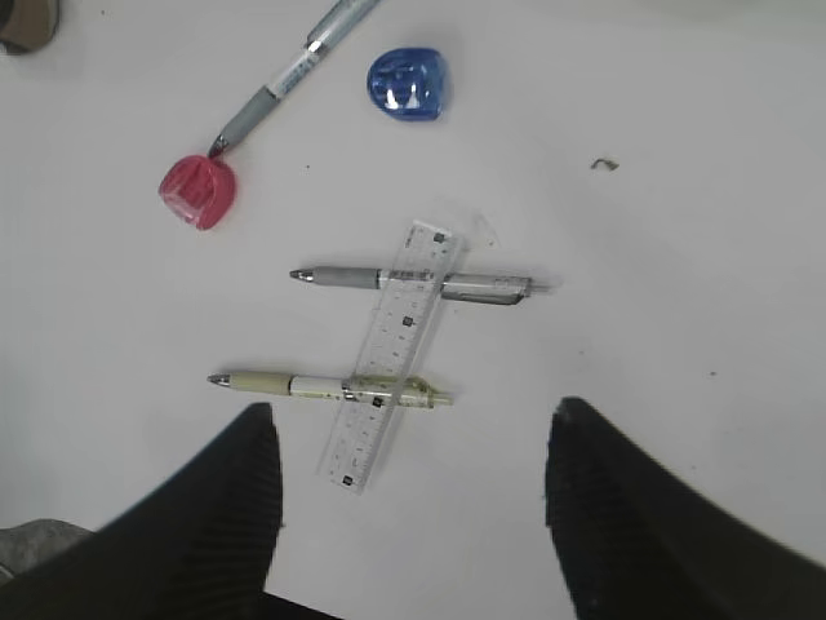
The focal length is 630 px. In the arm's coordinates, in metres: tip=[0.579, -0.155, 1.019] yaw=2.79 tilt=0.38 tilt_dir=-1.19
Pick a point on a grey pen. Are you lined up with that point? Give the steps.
Grey pen: at (337, 25)
Going straight down, the gripper lands at: (512, 269)
Offset right in the image ~ -0.101 m
Offset up in the image ~ 0.134 m
Image right, in the arm's axes = (cos(yaw), sin(yaw)) = (cos(2.79), sin(2.79)) = (-0.939, 0.344)
Image up, in the arm's axes = (-sin(yaw), cos(yaw)) = (-0.344, -0.939)
Move = offset right * image right + offset up * image up = -0.101 * (-0.939, 0.344) + 0.134 * (-0.344, -0.939) = (0.049, -0.161) m
Goal = tip + move = (0.579, -0.155) + (0.049, -0.161) = (0.628, -0.316) m
Length of the move = sqrt(0.049**2 + (-0.161)**2) = 0.168 m
Lined up (within 0.02 m)? 0.168 >= 0.02, so no
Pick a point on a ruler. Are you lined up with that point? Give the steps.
Ruler: at (431, 248)
Going straight down, the gripper lands at: (512, 269)
Offset right in the image ~ -0.043 m
Offset up in the image ~ 0.011 m
Image right, in the arm's axes = (cos(yaw), sin(yaw)) = (cos(2.79), sin(2.79)) = (-0.939, 0.344)
Image up, in the arm's axes = (-sin(yaw), cos(yaw)) = (-0.344, -0.939)
Move = offset right * image right + offset up * image up = -0.043 * (-0.939, 0.344) + 0.011 * (-0.344, -0.939) = (0.037, -0.025) m
Goal = tip + move = (0.579, -0.155) + (0.037, -0.025) = (0.616, -0.180) m
Length of the move = sqrt(0.037**2 + (-0.025)**2) = 0.045 m
Lined up (within 0.02 m)? 0.045 >= 0.02, so no
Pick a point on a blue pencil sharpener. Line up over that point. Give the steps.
Blue pencil sharpener: at (405, 80)
Going straight down, the gripper lands at: (512, 269)
Offset right in the image ~ -0.058 m
Offset up in the image ~ 0.100 m
Image right, in the arm's axes = (cos(yaw), sin(yaw)) = (cos(2.79), sin(2.79)) = (-0.939, 0.344)
Image up, in the arm's axes = (-sin(yaw), cos(yaw)) = (-0.344, -0.939)
Move = offset right * image right + offset up * image up = -0.058 * (-0.939, 0.344) + 0.100 * (-0.344, -0.939) = (0.020, -0.114) m
Goal = tip + move = (0.579, -0.155) + (0.020, -0.114) = (0.599, -0.269) m
Length of the move = sqrt(0.020**2 + (-0.114)**2) = 0.116 m
Lined up before the move (within 0.02 m)? 0.116 >= 0.02, so no
